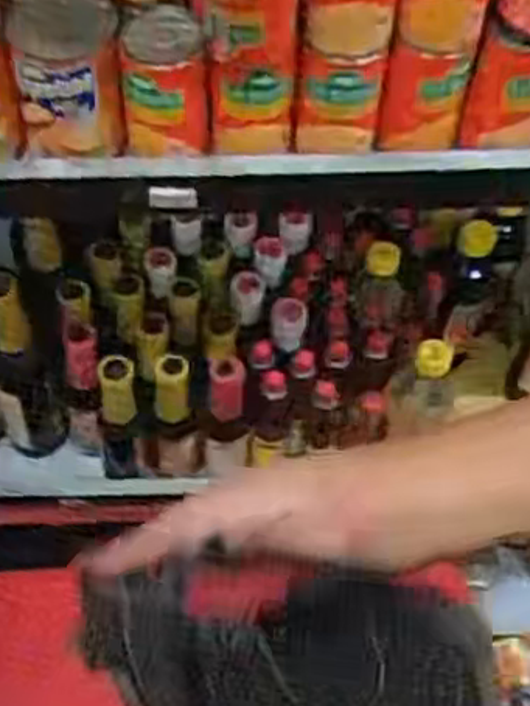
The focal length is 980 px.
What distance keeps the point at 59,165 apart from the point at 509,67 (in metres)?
0.280

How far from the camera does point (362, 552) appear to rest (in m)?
0.360

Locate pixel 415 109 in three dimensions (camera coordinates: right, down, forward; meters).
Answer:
(0.092, -0.148, 0.644)

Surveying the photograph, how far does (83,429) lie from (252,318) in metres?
0.212

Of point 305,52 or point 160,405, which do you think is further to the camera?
point 160,405

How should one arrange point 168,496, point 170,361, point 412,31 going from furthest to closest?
point 168,496 > point 170,361 > point 412,31

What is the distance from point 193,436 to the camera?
3.013 ft

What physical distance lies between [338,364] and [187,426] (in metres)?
0.152

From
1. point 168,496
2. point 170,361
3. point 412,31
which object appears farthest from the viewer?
point 168,496

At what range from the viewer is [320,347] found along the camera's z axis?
0.923 meters

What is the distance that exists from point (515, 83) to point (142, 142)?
230mm

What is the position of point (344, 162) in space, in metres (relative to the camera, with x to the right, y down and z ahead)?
(0.050, -0.121, 0.663)

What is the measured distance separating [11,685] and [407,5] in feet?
1.959

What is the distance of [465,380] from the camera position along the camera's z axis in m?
1.010

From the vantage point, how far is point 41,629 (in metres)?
0.823

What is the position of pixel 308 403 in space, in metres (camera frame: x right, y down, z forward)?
(0.039, 0.047, 0.887)

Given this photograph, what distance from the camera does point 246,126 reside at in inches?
25.43

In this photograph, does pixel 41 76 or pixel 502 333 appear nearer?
pixel 41 76

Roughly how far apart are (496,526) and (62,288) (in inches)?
24.55

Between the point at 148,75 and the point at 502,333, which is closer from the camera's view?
the point at 148,75

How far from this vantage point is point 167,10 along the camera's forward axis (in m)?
0.618

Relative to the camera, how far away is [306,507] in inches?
14.45

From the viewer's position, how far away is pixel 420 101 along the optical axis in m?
0.639
